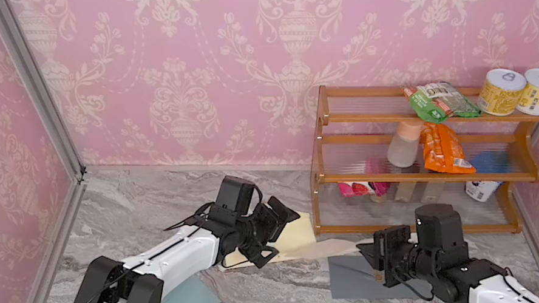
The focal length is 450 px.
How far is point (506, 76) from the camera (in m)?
0.91
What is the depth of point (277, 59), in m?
1.01
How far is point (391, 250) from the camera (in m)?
0.78
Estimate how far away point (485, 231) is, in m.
1.08
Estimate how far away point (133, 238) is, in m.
1.09
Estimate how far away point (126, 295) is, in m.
0.56
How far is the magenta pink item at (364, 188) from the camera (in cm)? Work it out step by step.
Edges: (339, 188), (388, 188)
Physical span ≈ 11.7 cm
Span in the image = 388 - 339 = 49 px
Distance from the camera = focal length * physical span / span in the image = 450 * 11.7 / 49 = 107.4 cm
